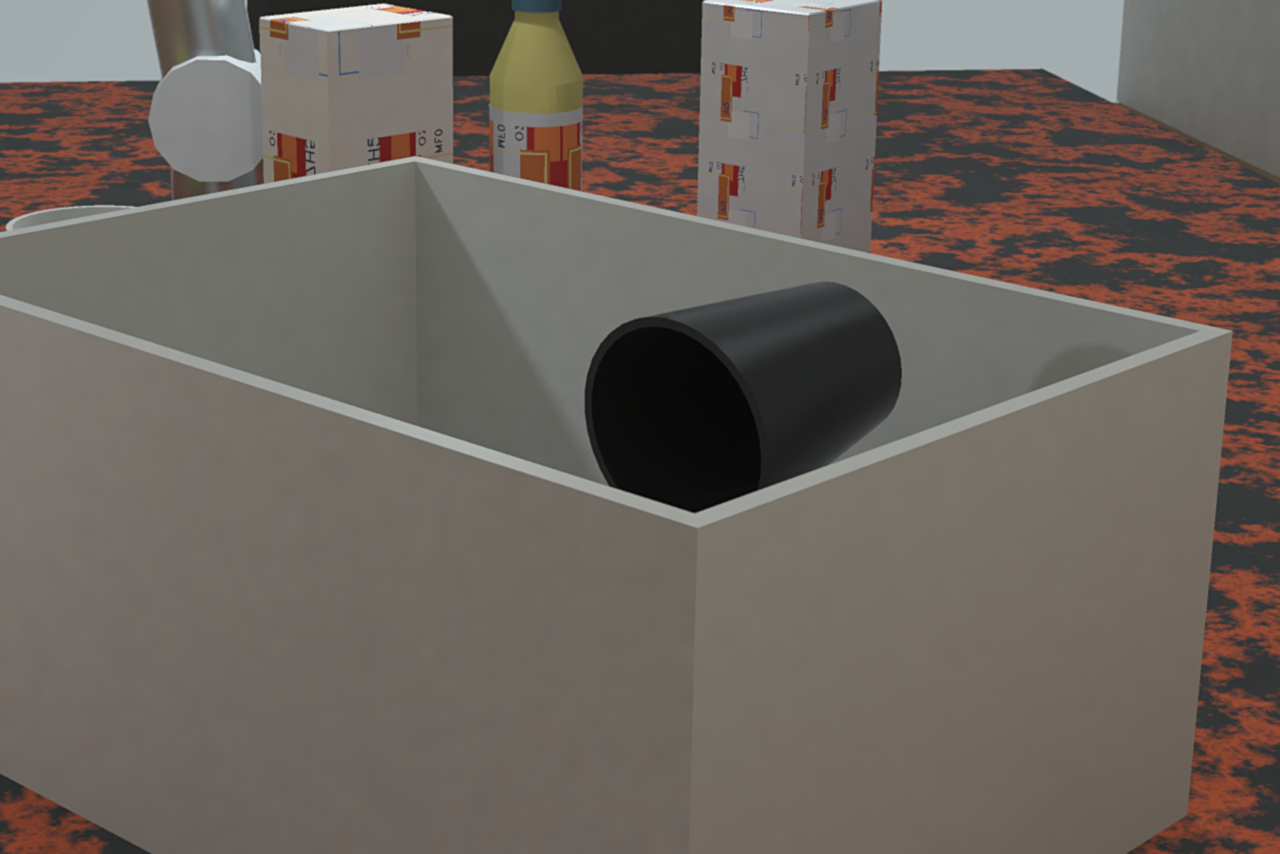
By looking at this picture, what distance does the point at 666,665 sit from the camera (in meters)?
0.621

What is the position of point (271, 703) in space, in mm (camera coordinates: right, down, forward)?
(-110, 82, 737)

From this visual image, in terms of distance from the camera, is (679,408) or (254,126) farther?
(254,126)

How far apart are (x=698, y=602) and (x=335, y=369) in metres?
0.430

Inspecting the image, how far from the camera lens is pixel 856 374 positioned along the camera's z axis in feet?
2.494

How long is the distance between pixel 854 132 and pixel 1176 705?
0.611 meters

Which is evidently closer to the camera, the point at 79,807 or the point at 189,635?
the point at 189,635

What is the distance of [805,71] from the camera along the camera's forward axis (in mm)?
1318

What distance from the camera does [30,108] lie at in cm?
204.0

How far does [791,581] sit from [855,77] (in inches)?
29.94

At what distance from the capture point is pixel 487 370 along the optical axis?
1017 mm

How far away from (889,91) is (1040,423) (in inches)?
59.66

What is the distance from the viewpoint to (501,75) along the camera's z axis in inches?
58.50

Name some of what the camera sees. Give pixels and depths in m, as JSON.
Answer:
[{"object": "box", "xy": [790, 117], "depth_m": 1.331}]

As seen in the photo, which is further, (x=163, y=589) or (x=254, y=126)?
(x=254, y=126)

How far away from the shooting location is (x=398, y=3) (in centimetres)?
263.7

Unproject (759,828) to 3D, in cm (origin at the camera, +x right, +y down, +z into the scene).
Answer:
(3.1, 10.6, 65.1)

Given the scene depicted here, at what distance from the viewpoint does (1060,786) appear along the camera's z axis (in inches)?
30.25
